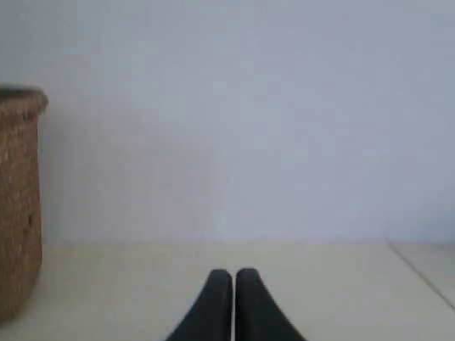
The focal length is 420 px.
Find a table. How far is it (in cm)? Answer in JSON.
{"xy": [443, 297], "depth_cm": 57.3}
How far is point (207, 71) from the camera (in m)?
0.61
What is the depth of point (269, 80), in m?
0.62
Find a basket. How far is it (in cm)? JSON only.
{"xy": [2, 204], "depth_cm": 45.1}
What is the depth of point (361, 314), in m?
0.53
